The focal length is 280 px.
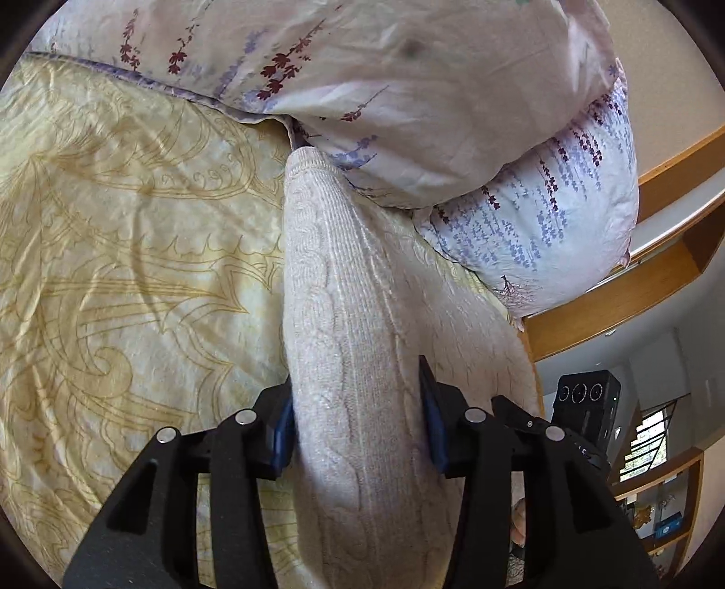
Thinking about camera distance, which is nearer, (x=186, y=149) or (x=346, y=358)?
(x=346, y=358)

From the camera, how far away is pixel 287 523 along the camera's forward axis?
0.262 feet

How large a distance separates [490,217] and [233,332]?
0.322 metres

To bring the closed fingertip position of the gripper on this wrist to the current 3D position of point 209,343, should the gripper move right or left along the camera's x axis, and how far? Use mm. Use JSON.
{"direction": "left", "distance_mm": 61}

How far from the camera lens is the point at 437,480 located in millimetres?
80

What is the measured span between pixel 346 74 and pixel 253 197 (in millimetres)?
93

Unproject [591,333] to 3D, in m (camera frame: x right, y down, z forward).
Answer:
(1.421, 0.233, 1.275)

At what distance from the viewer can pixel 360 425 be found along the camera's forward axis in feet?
0.257

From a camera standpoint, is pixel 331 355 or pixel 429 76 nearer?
pixel 331 355

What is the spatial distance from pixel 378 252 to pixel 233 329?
7.2cm

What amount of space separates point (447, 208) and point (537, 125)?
0.164 meters

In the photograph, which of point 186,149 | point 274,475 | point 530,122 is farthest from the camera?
point 530,122

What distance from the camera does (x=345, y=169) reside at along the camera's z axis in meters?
0.214

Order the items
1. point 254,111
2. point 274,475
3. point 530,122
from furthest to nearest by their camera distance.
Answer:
point 530,122
point 254,111
point 274,475

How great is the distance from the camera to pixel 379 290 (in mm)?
107

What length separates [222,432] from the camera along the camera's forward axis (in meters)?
0.067

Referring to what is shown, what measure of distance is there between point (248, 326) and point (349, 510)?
0.283 ft

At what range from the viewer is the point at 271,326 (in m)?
0.124

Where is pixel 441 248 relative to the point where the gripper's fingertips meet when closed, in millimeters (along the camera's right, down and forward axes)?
(105, -97, 221)

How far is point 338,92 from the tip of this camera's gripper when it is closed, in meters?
0.159

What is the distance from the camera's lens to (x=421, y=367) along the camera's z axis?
105 millimetres

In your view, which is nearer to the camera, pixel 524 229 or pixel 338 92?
pixel 338 92

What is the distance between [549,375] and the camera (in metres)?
1.748

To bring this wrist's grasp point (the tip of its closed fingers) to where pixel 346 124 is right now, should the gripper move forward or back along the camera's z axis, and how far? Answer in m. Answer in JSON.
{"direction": "forward", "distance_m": 0.033}

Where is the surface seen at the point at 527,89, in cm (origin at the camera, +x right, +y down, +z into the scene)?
(12.7, -15.8, 13.9)

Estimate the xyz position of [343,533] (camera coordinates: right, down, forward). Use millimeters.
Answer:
(-5, 70, 60)
